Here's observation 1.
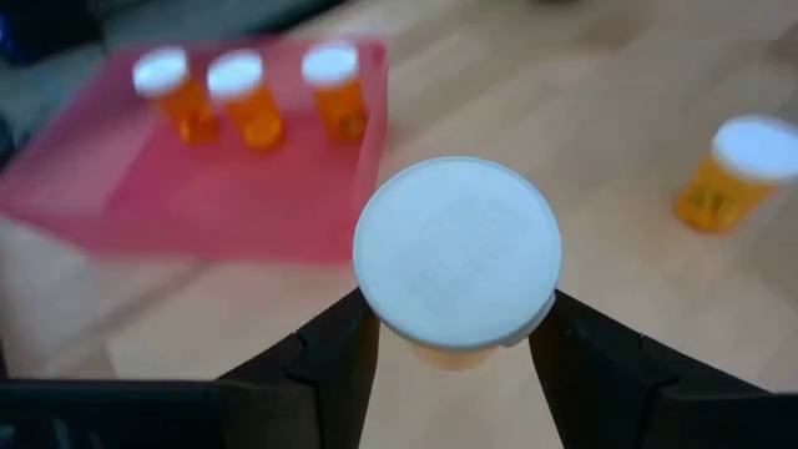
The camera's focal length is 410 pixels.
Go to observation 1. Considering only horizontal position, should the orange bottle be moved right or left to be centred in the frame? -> right
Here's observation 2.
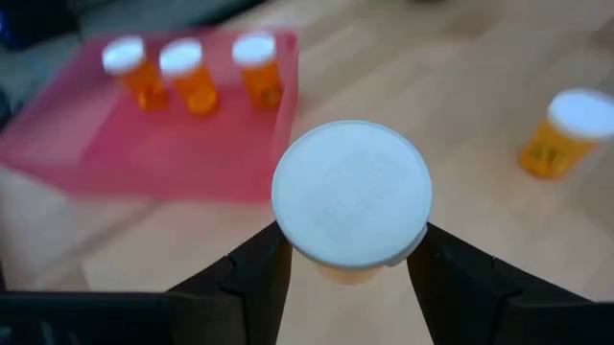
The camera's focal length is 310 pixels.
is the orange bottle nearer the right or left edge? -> left
